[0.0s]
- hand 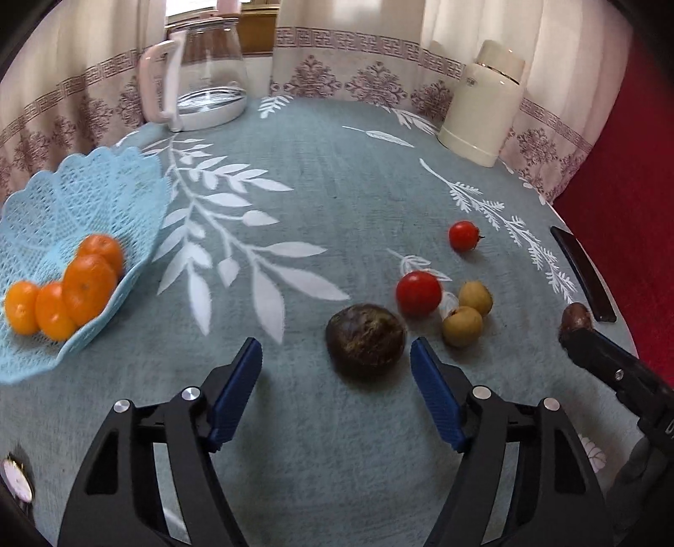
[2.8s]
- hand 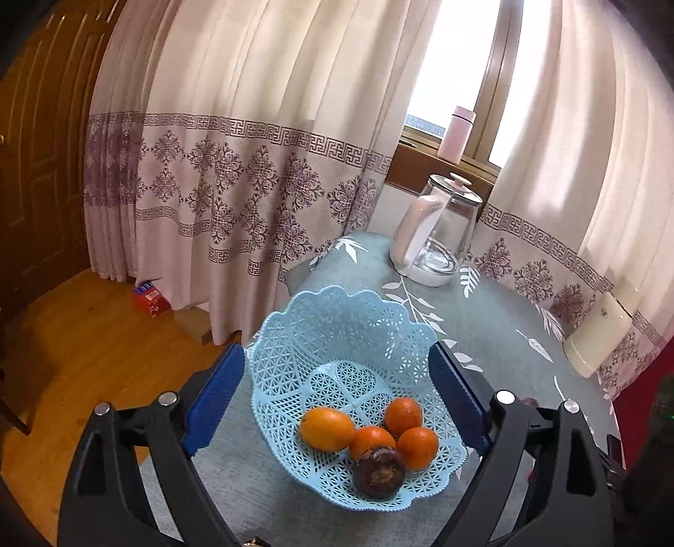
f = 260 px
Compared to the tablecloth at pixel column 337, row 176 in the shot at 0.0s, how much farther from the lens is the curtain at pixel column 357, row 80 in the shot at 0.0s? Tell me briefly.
225 mm behind.
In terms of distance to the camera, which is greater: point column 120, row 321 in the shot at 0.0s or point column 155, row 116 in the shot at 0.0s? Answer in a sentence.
My answer is point column 155, row 116 in the shot at 0.0s.
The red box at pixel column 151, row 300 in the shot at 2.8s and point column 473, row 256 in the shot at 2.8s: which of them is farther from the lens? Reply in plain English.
The red box at pixel column 151, row 300 in the shot at 2.8s, I'd say.
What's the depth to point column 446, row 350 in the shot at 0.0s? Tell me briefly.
148 mm or so.
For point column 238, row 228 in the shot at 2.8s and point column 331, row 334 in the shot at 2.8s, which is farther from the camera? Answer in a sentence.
Point column 238, row 228 in the shot at 2.8s, it's more distant.
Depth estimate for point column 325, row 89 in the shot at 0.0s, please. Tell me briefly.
Around 491 mm.
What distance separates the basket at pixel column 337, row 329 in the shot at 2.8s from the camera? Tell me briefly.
Somewhere near 271 mm.
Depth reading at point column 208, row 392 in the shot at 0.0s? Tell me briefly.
Maybe 75 mm.
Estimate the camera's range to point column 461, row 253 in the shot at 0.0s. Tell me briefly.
About 210 mm from the camera.
